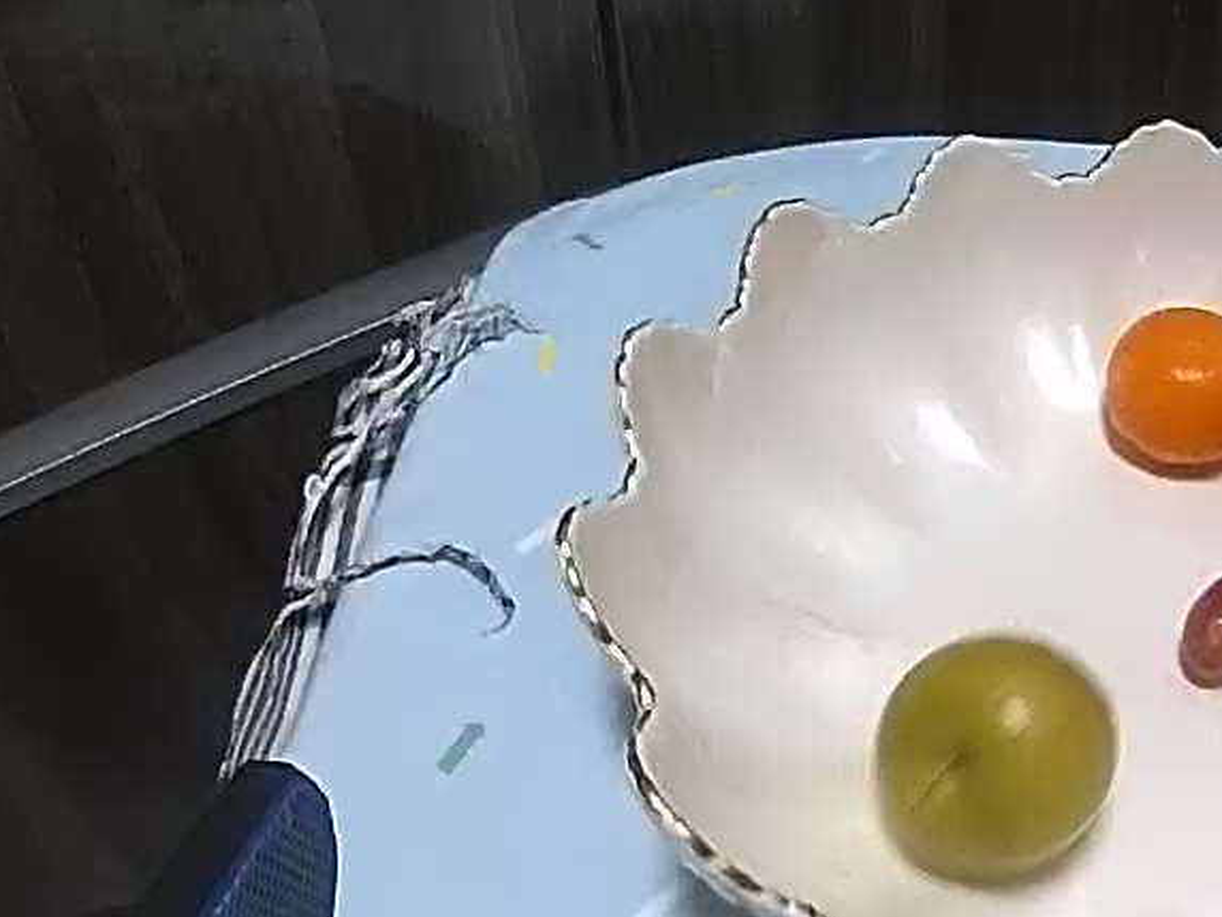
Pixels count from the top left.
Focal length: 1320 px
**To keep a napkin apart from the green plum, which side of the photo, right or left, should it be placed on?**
left

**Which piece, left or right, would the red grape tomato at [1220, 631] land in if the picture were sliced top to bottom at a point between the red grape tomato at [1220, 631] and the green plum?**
right

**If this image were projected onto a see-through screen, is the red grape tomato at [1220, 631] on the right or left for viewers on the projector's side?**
right

